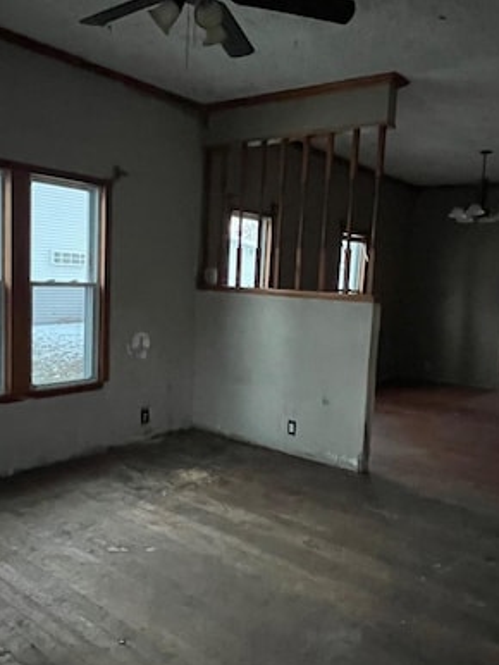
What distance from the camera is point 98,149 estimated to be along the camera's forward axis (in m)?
4.32

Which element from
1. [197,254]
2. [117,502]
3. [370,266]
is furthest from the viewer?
[197,254]

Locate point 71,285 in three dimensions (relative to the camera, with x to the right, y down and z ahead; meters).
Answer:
(-1.31, -0.34, 4.31)

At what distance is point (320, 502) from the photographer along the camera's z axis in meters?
3.72

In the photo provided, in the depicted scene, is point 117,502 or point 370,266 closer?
point 117,502

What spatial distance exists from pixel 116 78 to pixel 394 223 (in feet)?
16.1

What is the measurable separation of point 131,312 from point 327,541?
2.46m

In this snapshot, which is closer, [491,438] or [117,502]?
[117,502]

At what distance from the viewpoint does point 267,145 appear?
16.2 ft

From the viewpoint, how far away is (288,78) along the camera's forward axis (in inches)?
167

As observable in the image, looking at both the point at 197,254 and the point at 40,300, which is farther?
the point at 197,254

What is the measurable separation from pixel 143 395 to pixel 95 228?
4.66 ft

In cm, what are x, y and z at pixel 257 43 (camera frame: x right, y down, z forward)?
(5, -177, 362)

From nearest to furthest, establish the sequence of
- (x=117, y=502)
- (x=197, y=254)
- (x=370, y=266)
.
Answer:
(x=117, y=502)
(x=370, y=266)
(x=197, y=254)

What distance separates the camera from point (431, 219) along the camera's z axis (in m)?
8.44

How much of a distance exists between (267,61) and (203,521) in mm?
2980

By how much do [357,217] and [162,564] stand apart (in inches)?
220

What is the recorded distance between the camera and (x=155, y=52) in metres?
3.87

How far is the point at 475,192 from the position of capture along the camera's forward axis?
807 centimetres

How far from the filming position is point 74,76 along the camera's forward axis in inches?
163

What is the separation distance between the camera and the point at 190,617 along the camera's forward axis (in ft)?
7.95

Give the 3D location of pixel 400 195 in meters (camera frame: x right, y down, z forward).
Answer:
(2.15, -1.94, 8.27)

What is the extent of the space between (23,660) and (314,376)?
114 inches
